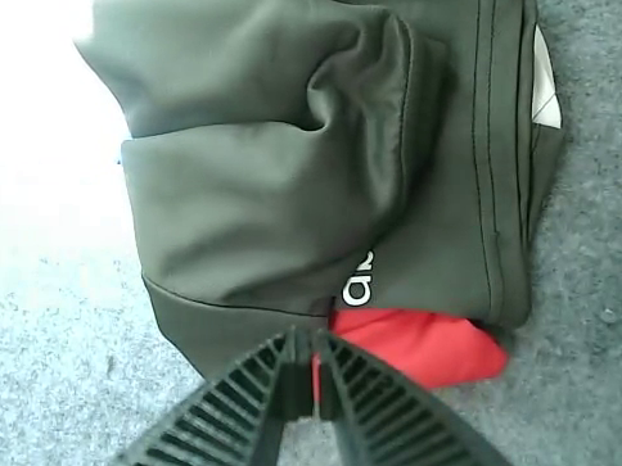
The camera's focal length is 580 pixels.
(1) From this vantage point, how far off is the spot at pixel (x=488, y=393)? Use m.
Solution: ~0.258 m
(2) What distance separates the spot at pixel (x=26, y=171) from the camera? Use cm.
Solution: ~37.1 cm
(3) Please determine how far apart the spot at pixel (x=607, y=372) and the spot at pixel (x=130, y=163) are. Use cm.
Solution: ~22.1 cm
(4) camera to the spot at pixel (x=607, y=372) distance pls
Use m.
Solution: ~0.245 m
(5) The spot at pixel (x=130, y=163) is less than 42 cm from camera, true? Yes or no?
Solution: Yes
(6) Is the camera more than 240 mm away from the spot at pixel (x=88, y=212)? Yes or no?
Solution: Yes
